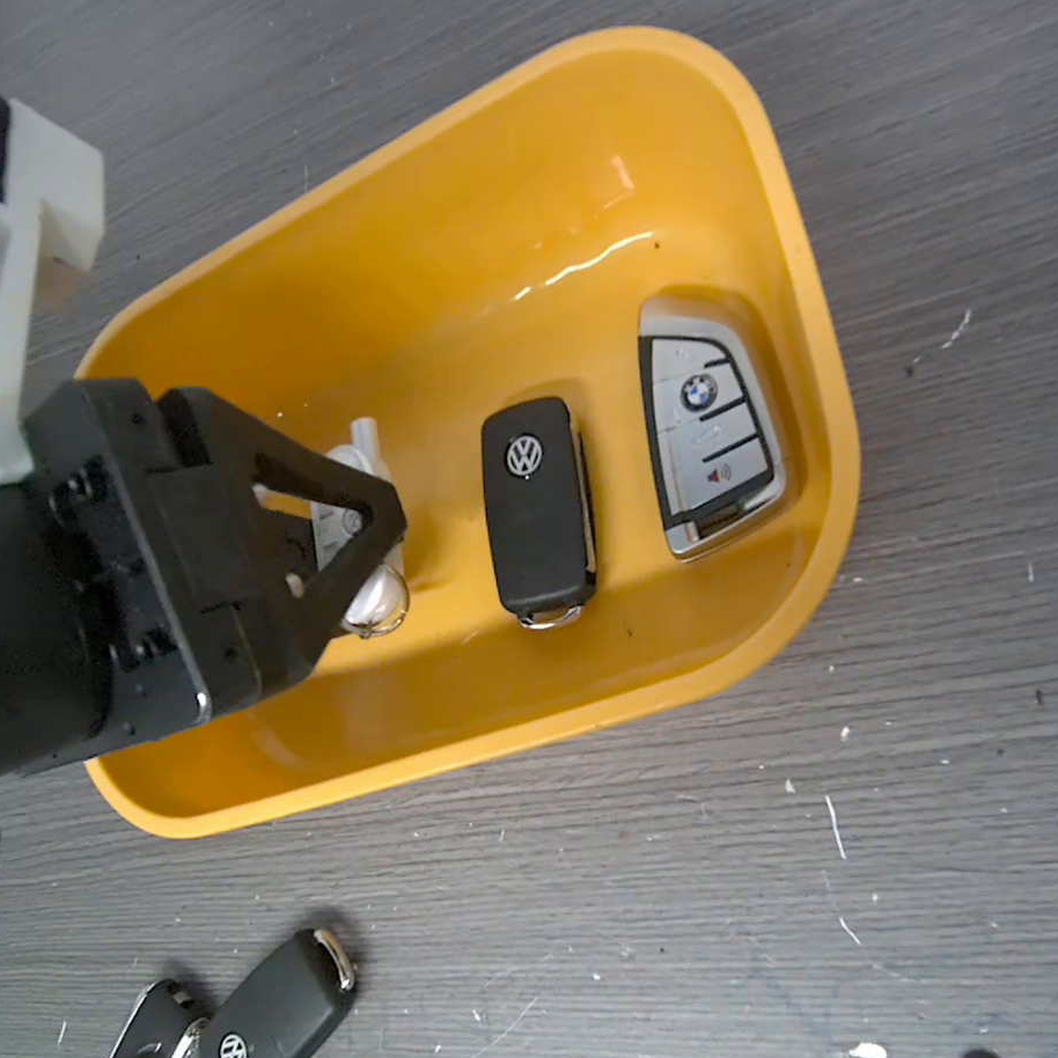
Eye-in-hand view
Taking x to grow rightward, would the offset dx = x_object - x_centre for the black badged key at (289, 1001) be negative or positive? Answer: negative
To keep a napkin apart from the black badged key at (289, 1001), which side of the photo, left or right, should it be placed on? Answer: right
